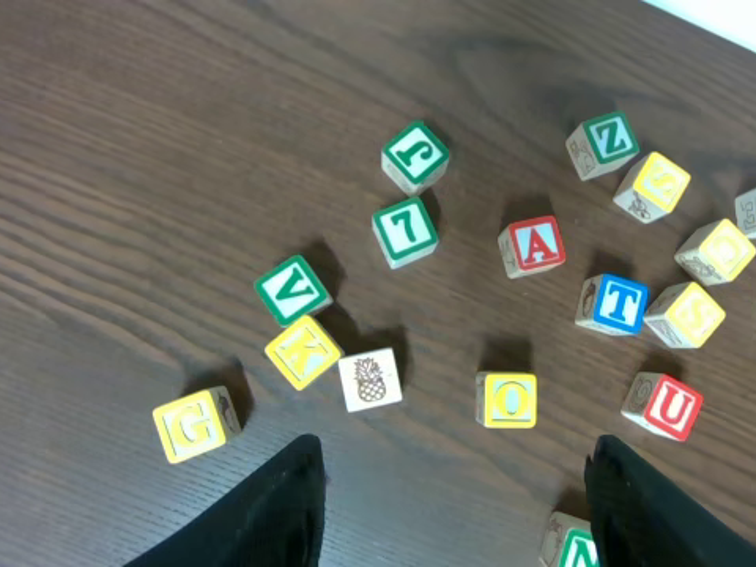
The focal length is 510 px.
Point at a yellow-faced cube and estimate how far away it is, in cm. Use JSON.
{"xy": [303, 352], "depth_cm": 27.6}
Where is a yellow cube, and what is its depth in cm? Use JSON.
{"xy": [717, 252], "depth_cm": 31.7}
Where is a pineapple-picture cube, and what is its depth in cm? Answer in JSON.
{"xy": [370, 377], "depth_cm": 27.9}
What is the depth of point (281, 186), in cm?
31.7
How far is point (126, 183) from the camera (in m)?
0.305
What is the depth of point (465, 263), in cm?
32.6
